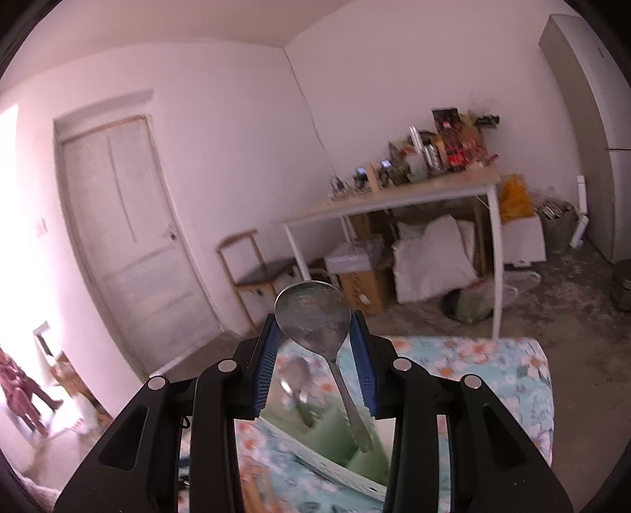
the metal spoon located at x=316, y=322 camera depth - 11.6 centimetres
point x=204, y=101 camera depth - 157.6 centimetres
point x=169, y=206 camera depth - 157.6 centimetres
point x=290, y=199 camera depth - 214.6 centimetres
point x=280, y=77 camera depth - 210.3 centimetres
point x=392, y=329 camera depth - 123.7 centimetres
